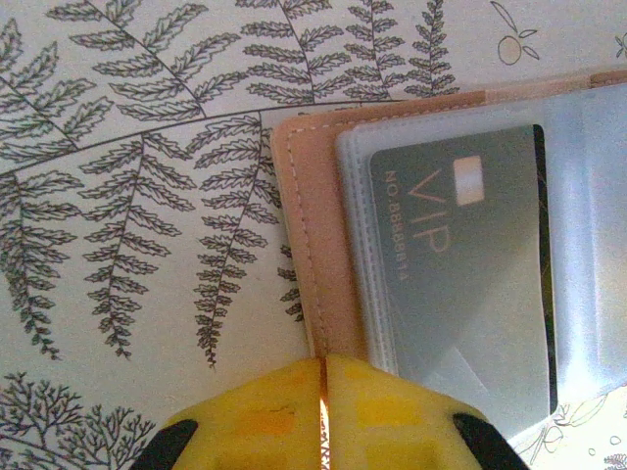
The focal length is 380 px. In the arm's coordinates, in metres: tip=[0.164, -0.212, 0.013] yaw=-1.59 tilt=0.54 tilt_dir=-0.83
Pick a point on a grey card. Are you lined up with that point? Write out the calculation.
Grey card: at (456, 200)
Where the gripper would land: (320, 371)
Gap right in the picture ≈ 0.029 m
Gap up in the picture ≈ 0.043 m
Picture right, in the arm's axes = (cos(yaw), sin(yaw)) = (cos(-1.59), sin(-1.59)) = (-0.019, -1.000)
Picture up, in the arm's axes = (-sin(yaw), cos(yaw)) = (1.000, -0.019)
Move = gap right × picture right + gap up × picture up = 0.029 × (-0.019, -1.000) + 0.043 × (1.000, -0.019) = (0.042, -0.030) m
Target = tip + move = (0.164, -0.212) + (0.042, -0.030) = (0.206, -0.242) m
Length of the move = √(0.042² + (-0.030)²) = 0.052 m
Lined up (within 0.02 m)? 0.052 ≥ 0.02, so no
